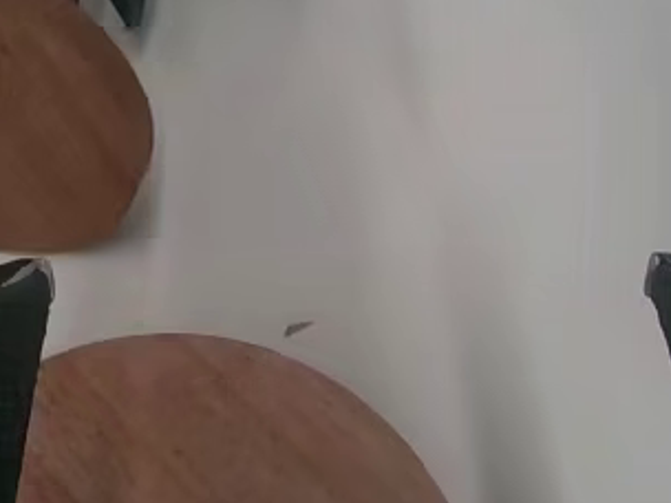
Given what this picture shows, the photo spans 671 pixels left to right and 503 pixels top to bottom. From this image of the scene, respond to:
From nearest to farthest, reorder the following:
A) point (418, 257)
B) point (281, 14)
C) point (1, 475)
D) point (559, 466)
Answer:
point (1, 475)
point (559, 466)
point (418, 257)
point (281, 14)

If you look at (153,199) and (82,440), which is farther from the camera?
(153,199)

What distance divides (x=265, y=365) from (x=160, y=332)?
0.034m

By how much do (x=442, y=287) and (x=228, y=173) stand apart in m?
0.068

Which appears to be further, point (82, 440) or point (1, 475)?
point (82, 440)

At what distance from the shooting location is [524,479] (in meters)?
0.187

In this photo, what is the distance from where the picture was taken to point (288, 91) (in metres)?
0.252

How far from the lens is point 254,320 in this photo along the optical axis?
0.706 feet

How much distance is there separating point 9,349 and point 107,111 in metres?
0.120

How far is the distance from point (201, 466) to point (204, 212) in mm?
75

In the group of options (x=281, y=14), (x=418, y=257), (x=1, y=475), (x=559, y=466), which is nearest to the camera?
(x=1, y=475)

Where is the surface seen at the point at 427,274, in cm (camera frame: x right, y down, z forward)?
(2.2, 0.5, 21.6)

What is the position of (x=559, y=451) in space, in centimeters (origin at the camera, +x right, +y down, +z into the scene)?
(4.7, 4.2, 19.0)

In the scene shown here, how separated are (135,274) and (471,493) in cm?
10.1

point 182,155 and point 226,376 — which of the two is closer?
point 226,376

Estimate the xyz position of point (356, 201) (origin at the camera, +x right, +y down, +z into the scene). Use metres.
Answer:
(0.005, -0.013, 0.230)

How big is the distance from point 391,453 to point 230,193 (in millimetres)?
88

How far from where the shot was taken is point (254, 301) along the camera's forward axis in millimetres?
218

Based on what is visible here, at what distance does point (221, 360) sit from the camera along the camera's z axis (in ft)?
0.659

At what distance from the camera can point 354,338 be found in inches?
8.25

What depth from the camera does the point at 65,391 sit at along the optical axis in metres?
0.201

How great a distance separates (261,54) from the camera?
0.261m

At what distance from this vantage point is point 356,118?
0.244m
